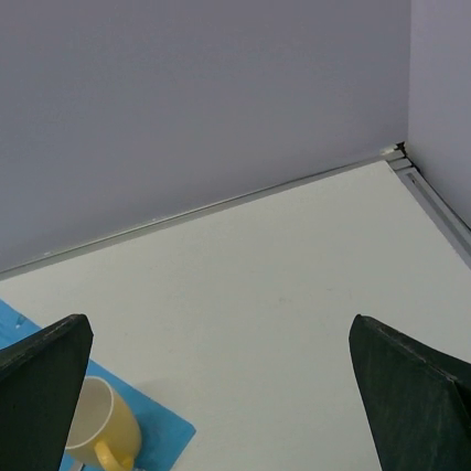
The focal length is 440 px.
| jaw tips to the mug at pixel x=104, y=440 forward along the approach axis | 6.8 centimeters. |
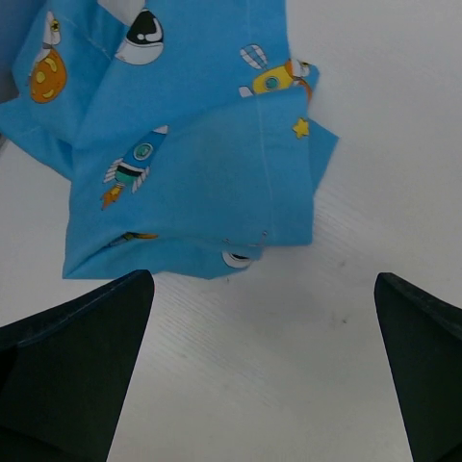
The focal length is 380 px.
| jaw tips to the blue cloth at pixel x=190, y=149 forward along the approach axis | 9.6 centimeters. |
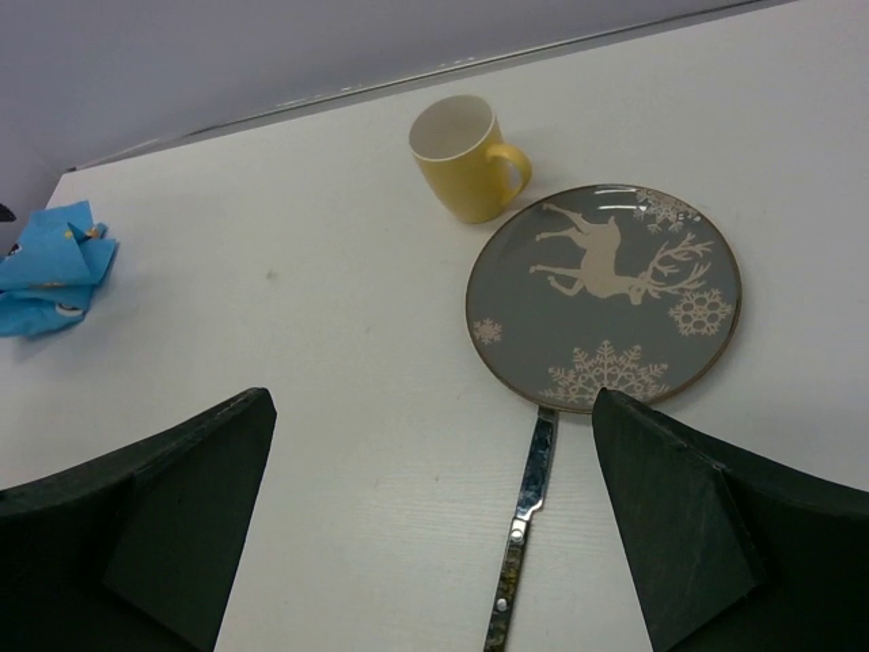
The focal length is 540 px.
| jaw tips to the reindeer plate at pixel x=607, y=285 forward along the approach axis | 23.0 centimeters. |
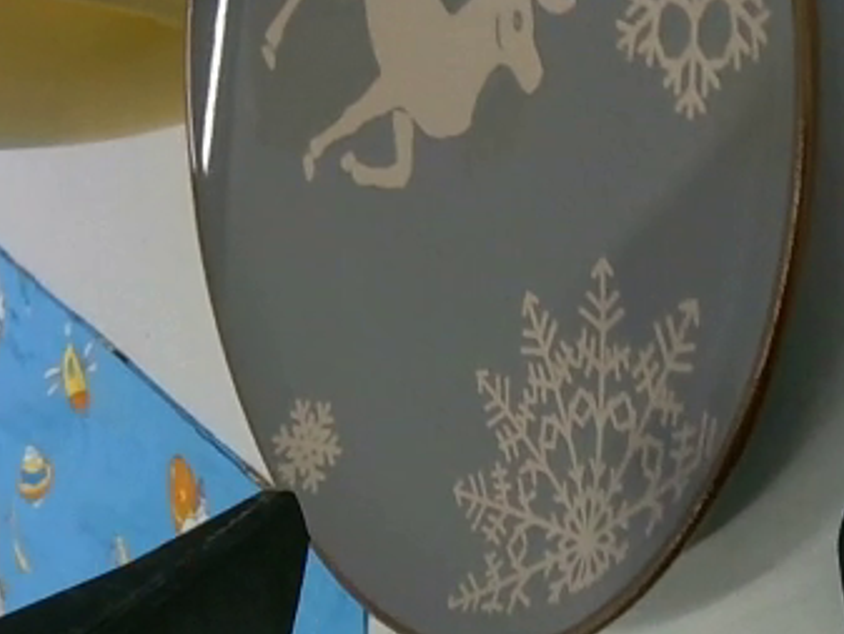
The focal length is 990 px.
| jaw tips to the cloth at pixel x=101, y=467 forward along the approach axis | 19.6 centimeters. |
